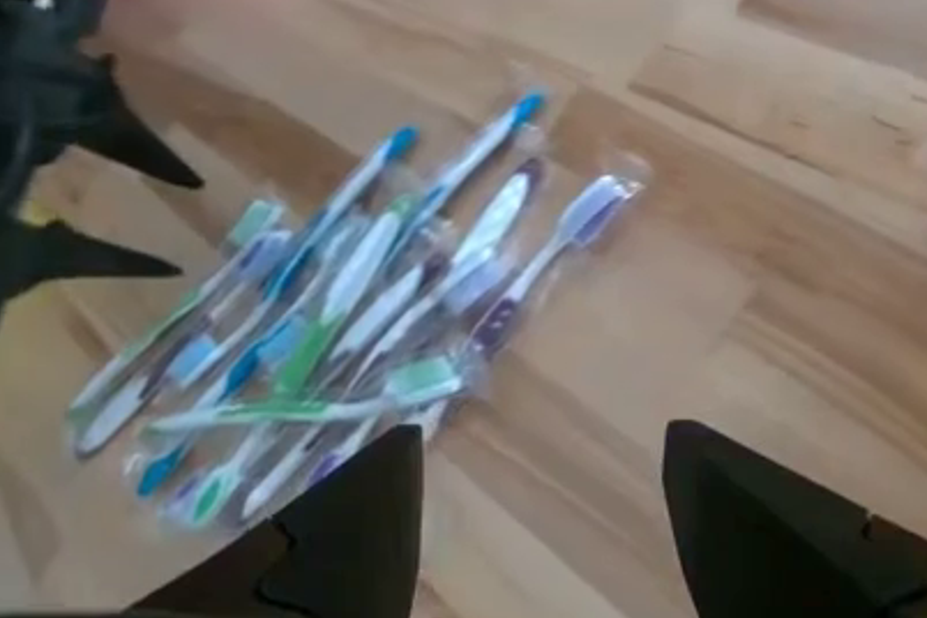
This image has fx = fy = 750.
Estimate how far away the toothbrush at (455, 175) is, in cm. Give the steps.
True size ≈ 9.0 cm
Opposite edges: (401, 232), (536, 92)
Size in pixels = √((536 − 401)² + (232 − 92)²) = 194 px
Depth = focal length × true size ÷ size in pixels = 750 × 9.0 ÷ 194 = 34.8 cm
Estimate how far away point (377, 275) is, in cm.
35.5
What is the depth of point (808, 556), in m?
0.068
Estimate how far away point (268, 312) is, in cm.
38.5
